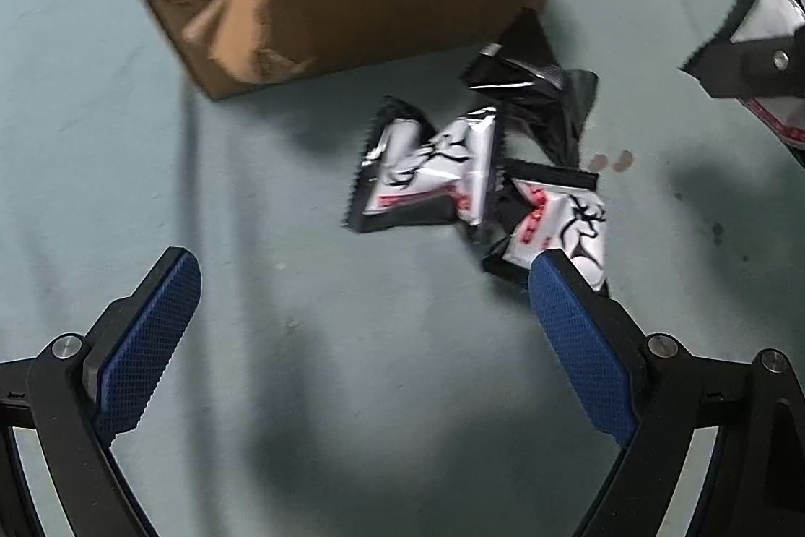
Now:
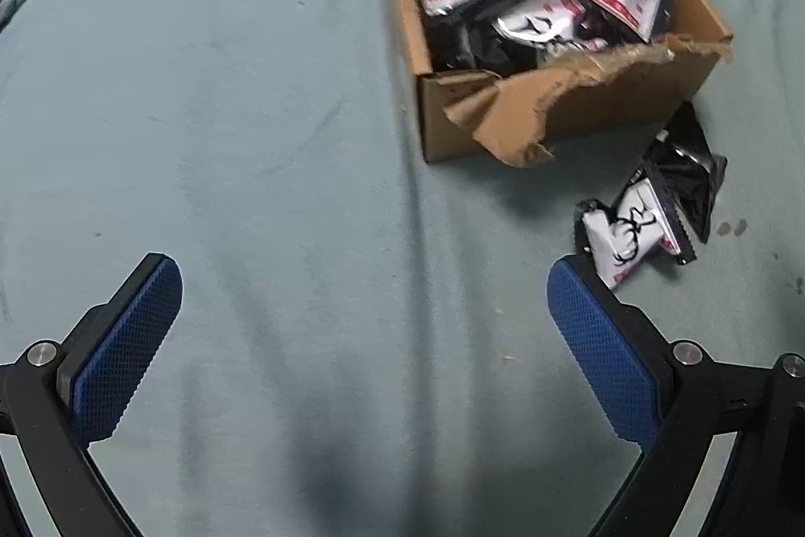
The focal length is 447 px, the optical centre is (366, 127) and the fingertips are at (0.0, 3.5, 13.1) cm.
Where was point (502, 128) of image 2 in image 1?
[235, 38]
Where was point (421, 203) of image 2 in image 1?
[199, 144]
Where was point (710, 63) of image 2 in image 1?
out of view
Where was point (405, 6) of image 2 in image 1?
out of view
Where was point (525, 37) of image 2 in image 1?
out of view
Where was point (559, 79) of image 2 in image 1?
out of view
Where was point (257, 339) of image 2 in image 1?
[43, 297]
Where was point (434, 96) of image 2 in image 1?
[171, 15]
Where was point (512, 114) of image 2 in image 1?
[239, 19]
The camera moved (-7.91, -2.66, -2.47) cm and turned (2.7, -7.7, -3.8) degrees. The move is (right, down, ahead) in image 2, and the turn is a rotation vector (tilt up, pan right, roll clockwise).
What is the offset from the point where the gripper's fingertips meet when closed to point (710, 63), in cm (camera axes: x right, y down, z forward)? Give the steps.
In image 1: out of view, so can't triangulate
Depth by eye ≈ 18.0 cm
Right of the camera ≈ 17.9 cm
Down from the camera ≈ -3.4 cm
Offset = (right, down, depth) − fingertips = (17.9, -3.4, 18.0) − (0.0, 3.5, 13.1) = (17.9, -6.9, 4.9) cm
If I closed now, would that point be between the fingertips? no
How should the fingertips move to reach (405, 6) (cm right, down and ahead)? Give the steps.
In image 1: out of view, so can't triangulate
Depth by eye ≈ 20.2 cm
Right of the camera = (x − centre x) × depth ÷ focal length = (405 − 366) × 20.2 ÷ 447 = 1.8 cm
Down from the camera = (y − centre y) × depth ÷ focal length = (6 − 127) × 20.2 ÷ 447 = -5.5 cm
Offset = (right, down, depth) − fingertips = (1.8, -5.5, 20.2) − (0.0, 3.5, 13.1) = (1.8, -9.0, 7.1) cm
If I closed now, would that point be between the fingertips? no
